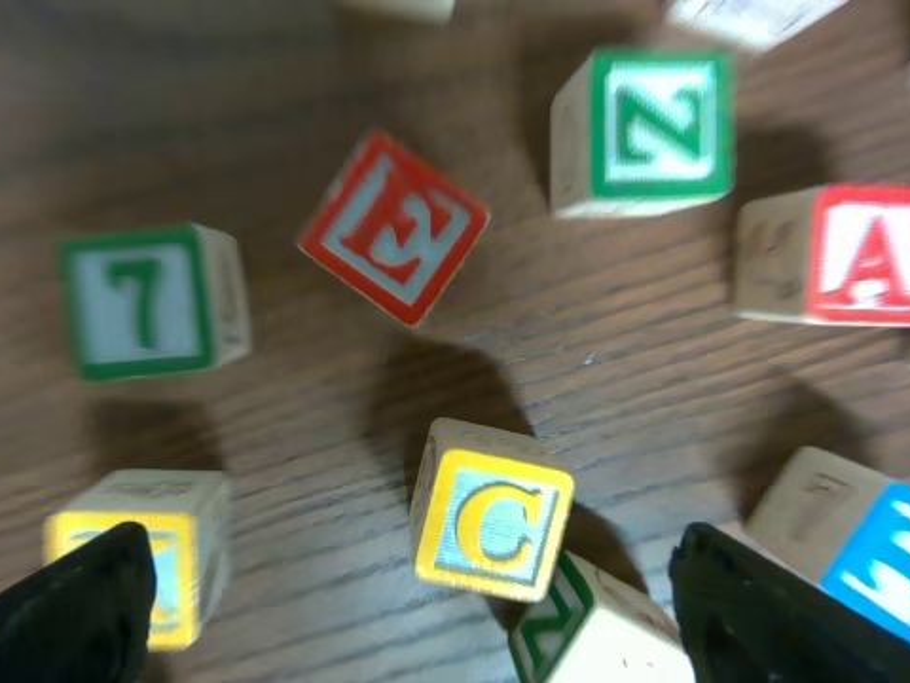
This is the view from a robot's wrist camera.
> Which side of the frame should the arm head for if it wants to touch the yellow-topped cube at (179, 501): left or right?
Left.
> If objects were handed over in order from the top of the image to the bottom, which of the plain-topped cube at (855, 530) or the red cube at (397, 224) would be handed over first?
The red cube.
> To move the view from the red cube at (397, 224) over to the plain-topped cube at (855, 530), should the frame pan left or right?
Right.
> Which side of the image is free of the yellow-topped cube at (179, 501), right or left?
Right.
> From the camera's view, is it untrue that the plain-topped cube at (855, 530) is not to the left of the red cube at (397, 224)?
No.
